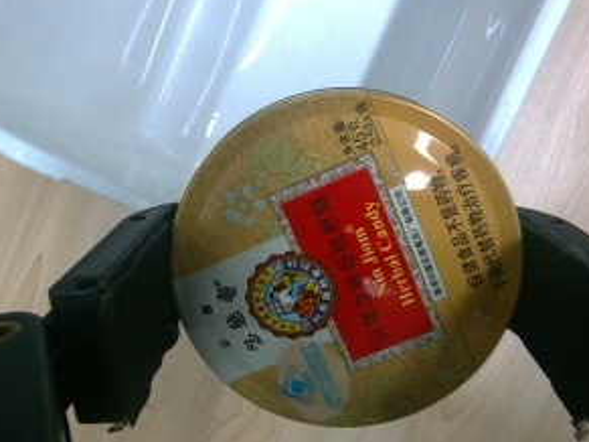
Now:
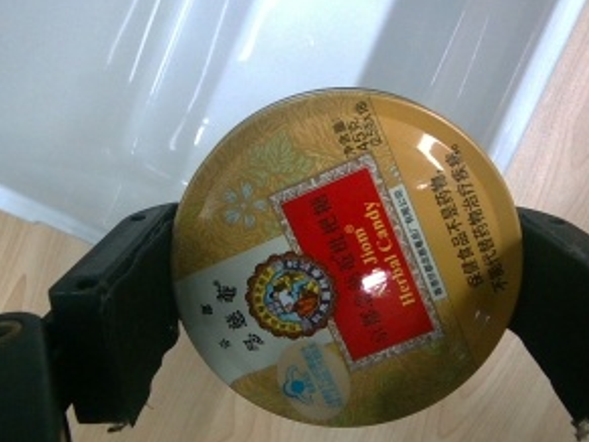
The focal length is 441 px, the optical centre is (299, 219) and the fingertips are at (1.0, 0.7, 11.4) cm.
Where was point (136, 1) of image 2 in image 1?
[150, 2]
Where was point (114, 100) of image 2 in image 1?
[129, 94]
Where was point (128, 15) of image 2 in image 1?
[142, 15]
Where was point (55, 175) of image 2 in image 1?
[79, 146]
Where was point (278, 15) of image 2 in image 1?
[288, 14]
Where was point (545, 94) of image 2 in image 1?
[547, 80]
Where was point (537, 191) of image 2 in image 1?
[541, 177]
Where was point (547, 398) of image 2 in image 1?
[544, 398]
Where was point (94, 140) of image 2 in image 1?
[113, 123]
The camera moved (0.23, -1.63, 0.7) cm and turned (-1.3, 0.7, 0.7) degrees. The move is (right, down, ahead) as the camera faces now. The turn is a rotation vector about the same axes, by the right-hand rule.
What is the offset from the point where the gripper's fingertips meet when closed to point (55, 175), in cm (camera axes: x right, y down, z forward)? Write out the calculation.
Same point in image 1: (79, 146)
Lens distortion: small
With the camera's turn undone = (79, 146) rotated by (1.3, -0.7, -0.7) degrees = (70, 138)
Shift in y = 138 - 175 = -37 px
Pixels from centre = 138 - 219 = -81 px
Depth = (focal length · move down - pixels from centre · move ahead) / shift = (441 · (-1.63) - (-81) · 0.7) / (-37) = (-718.83 - (-56.7)) / (-37) = -662.13 / (-37) = 17.9 cm
Right of the camera = (x - centre x) · depth / focal length = (55 - 299) · 17.9 / 441 = -9.9 cm
Down from the camera = (y - centre y) · depth / focal length = (175 - 219) · 17.9 / 441 = -1.8 cm
Offset = (right, down, depth) - fingertips = (-9.9, -1.8, 17.9) - (1.0, 0.7, 11.4) = (-10.9, -2.5, 6.5) cm
Would the fingertips close on that exact spot? no
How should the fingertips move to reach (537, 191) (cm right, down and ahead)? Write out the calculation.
Same point in image 1: (541, 177)
Lens distortion: small
With the camera's turn undone = (541, 177) rotated by (1.3, -0.7, -0.7) degrees = (534, 164)
Shift in y = 164 - 191 = -27 px
Pixels from centre = 164 - 219 = -55 px
Depth = (focal length · move down - pixels from centre · move ahead) / shift = (441 · (-1.63) - (-55) · 0.7) / (-27) = (-718.83 - (-38.5)) / (-27) = -680.33 / (-27) = 25.2 cm
Right of the camera = (x - centre x) · depth / focal length = (537 - 299) · 25.2 / 441 = 13.6 cm
Down from the camera = (y - centre y) · depth / focal length = (191 - 219) · 25.2 / 441 = -1.6 cm
Offset = (right, down, depth) - fingertips = (13.6, -1.6, 25.2) - (1.0, 0.7, 11.4) = (12.6, -2.3, 13.8) cm
Would the fingertips close on that exact spot? no
